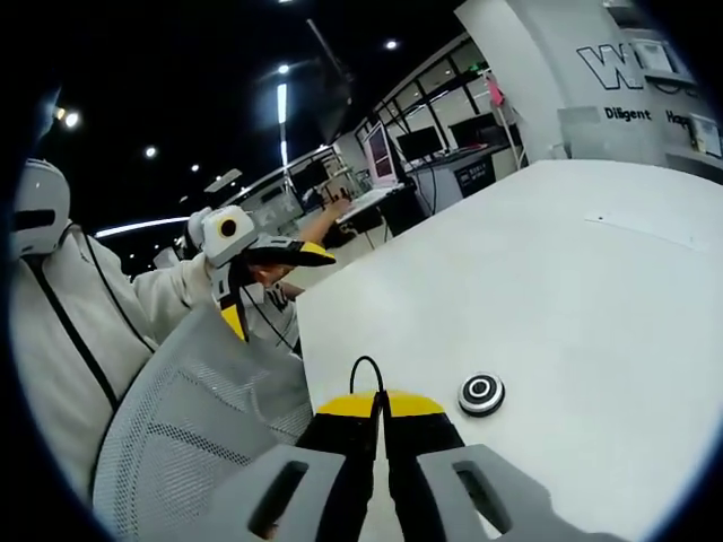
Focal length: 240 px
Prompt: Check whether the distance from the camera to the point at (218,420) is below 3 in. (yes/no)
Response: No

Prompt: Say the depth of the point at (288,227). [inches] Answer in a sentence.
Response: It's roughly 190.8 in from the lens.

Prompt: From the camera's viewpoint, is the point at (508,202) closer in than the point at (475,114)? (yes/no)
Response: Yes

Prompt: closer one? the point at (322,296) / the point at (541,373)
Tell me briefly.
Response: Should be the point at (541,373).

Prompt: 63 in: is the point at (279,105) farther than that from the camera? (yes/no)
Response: Yes

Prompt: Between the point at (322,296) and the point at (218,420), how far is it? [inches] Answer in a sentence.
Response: I'd say 15.4 in.

